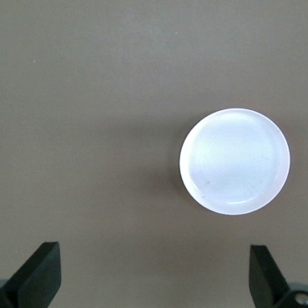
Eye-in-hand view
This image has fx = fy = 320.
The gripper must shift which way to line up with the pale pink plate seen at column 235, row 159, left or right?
Right
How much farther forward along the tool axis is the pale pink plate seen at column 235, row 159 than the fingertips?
Roughly 0.392m
